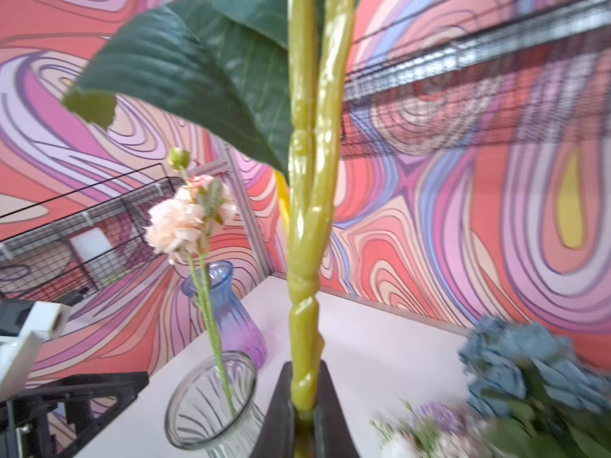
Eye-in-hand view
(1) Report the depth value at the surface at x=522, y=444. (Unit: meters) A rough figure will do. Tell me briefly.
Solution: The range from the camera to the surface at x=522, y=444 is 0.28 m.
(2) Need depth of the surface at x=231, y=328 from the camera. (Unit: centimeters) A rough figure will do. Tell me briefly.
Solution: Measured from the camera, the surface at x=231, y=328 is 50 cm away.
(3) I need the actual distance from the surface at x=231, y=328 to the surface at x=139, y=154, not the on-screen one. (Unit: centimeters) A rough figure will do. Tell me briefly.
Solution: The distance from the surface at x=231, y=328 to the surface at x=139, y=154 is 46 cm.
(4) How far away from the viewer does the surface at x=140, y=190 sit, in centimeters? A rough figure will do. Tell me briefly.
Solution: From where the picture was taken, the surface at x=140, y=190 is about 61 cm away.
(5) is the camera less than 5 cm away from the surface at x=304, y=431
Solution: No.
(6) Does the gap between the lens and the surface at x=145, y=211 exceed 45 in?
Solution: No.
